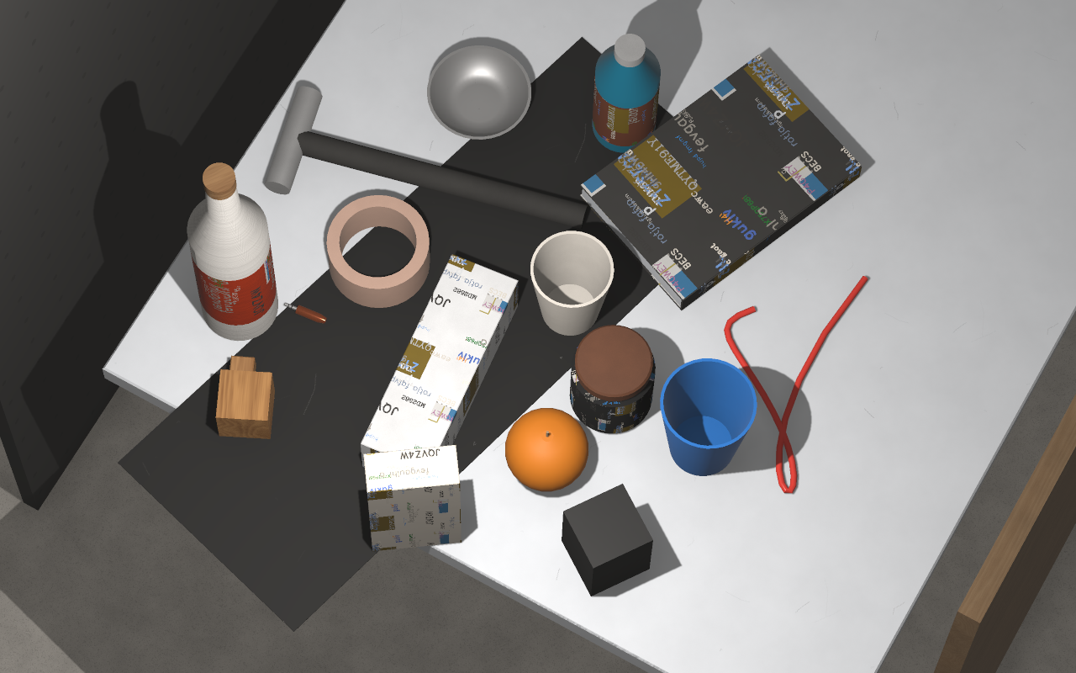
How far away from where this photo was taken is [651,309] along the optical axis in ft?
11.753

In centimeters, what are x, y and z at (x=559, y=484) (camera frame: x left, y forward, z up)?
(-2.1, 346.4, -14.1)

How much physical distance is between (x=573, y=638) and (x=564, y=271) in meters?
0.659

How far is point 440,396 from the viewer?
11.393 ft

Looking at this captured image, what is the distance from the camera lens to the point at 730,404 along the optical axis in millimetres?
3491

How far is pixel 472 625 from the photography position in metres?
4.086

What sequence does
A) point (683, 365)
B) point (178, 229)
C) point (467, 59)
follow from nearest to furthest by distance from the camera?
point (683, 365) → point (467, 59) → point (178, 229)

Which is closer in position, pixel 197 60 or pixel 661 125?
pixel 661 125

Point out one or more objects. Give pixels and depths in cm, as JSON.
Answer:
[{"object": "jar", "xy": [612, 379], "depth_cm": 344.8}]

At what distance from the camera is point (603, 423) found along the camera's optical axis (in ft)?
11.489

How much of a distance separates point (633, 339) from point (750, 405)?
0.130 metres

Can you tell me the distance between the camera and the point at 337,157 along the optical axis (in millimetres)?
3616

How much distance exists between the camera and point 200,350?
3.560 meters

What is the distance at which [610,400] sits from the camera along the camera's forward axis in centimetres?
345.1

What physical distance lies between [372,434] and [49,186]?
0.445m

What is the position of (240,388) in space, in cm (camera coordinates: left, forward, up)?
(28.7, 349.0, -5.0)

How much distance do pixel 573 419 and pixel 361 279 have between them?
0.254 m

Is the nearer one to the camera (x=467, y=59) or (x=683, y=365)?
(x=683, y=365)
